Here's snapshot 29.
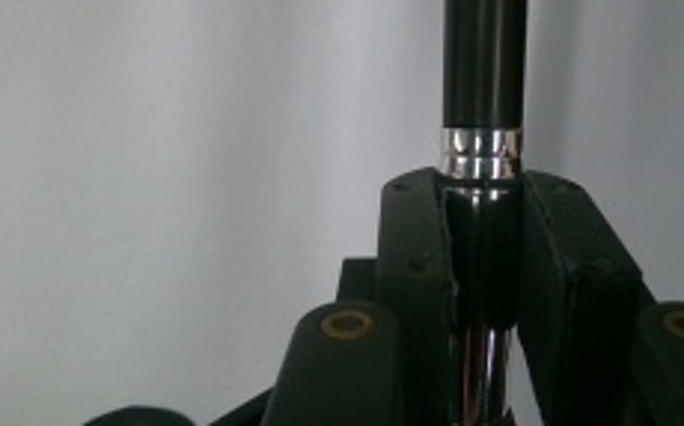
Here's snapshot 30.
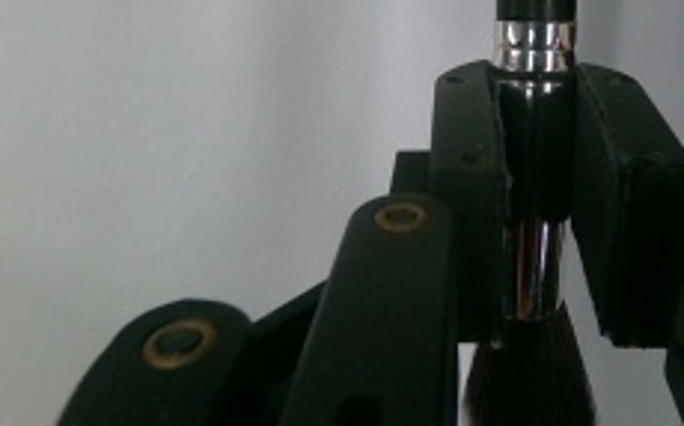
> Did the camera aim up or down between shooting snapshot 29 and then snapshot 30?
down
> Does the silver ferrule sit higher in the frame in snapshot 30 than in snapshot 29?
yes
